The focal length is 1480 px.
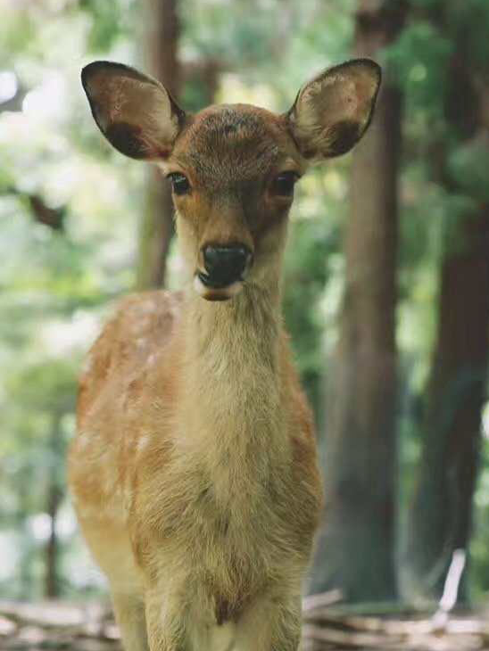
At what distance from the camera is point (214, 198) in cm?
384

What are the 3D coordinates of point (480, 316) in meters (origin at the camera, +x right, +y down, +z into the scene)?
(2.26, -0.09, 14.28)

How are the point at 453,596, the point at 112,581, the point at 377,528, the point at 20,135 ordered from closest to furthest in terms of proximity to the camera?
the point at 112,581 → the point at 453,596 → the point at 377,528 → the point at 20,135

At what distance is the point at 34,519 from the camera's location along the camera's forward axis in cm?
2898

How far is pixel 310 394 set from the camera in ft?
63.9

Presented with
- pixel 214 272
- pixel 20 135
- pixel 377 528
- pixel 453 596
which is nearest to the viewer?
pixel 214 272

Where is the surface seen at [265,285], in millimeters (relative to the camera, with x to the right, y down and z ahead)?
(56, -106, 4013)

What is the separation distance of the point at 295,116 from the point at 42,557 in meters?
25.6

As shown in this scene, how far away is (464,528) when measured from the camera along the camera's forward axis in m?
13.7

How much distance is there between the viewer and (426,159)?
14309 mm

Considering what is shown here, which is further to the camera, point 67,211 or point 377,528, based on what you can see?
point 67,211

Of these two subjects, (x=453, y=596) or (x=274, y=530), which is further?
(x=453, y=596)

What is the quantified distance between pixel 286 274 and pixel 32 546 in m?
13.5

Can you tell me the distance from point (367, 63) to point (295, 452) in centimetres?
111

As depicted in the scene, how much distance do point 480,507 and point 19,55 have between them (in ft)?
33.2

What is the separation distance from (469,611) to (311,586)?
4.61 ft

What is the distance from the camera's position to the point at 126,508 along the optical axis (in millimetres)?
4523

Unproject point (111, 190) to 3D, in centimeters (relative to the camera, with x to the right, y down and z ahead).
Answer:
(-176, -178, 1975)

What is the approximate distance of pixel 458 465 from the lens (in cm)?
1393

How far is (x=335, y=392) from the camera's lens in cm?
1220

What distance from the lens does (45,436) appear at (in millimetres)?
23582

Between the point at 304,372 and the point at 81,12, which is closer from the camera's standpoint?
the point at 81,12

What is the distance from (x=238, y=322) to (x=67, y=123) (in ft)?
44.0
